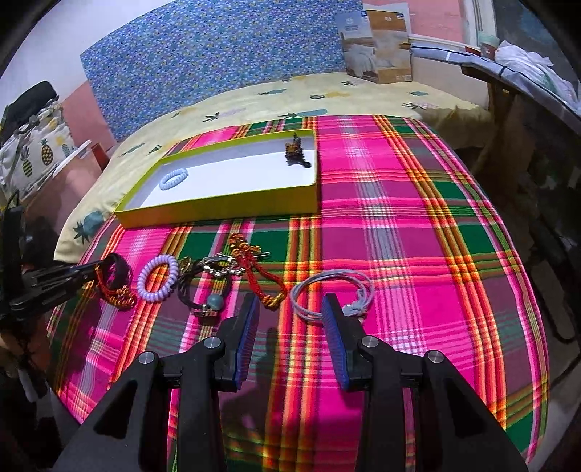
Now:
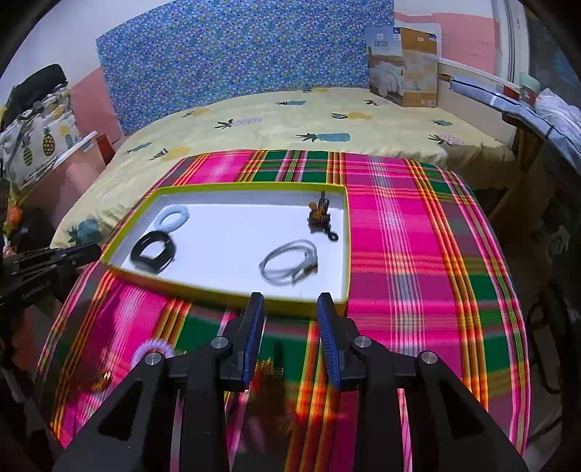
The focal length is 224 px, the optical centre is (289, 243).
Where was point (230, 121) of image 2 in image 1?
[216, 114]
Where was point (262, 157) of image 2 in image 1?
[247, 128]
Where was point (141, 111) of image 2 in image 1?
[131, 117]
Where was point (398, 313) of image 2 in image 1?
[367, 205]
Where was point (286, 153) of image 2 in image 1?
[267, 122]
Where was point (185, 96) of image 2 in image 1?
[171, 98]
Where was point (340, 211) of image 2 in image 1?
[312, 150]
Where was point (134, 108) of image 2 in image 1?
[124, 115]
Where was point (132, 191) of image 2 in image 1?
[133, 181]
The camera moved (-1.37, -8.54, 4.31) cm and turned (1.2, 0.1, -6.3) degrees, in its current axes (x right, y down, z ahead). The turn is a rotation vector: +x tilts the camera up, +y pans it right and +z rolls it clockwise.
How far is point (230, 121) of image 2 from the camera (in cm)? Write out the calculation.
Match in image 1: (216, 114)
Lens distortion: too large to triangulate
Depth ≈ 85.7 cm
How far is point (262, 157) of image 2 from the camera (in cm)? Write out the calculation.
Match in image 1: (247, 128)
Lens distortion: too large to triangulate
Depth ≈ 38.7 cm
